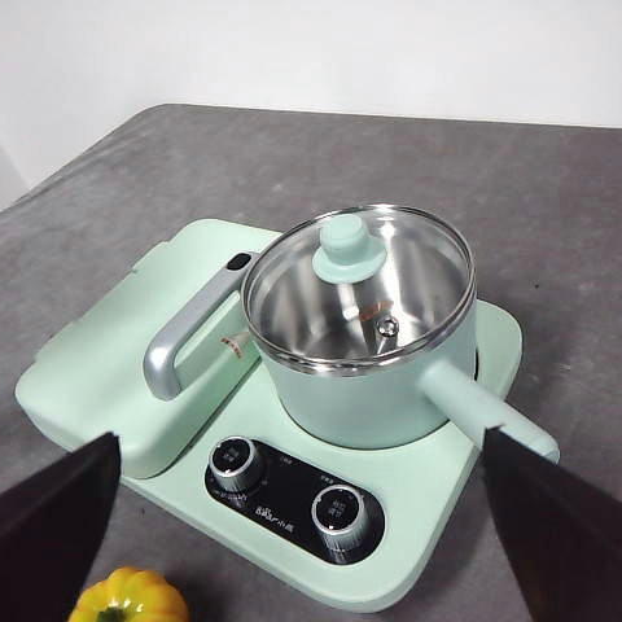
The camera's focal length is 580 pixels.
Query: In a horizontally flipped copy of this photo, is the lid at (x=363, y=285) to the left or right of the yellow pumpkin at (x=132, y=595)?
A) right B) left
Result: B
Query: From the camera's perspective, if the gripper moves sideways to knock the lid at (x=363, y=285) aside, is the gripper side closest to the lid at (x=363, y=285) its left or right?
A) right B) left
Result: A
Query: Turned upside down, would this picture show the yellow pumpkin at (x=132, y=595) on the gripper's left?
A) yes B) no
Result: B
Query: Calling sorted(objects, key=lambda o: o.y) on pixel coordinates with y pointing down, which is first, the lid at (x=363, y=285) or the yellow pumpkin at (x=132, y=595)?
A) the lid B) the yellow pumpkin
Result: A
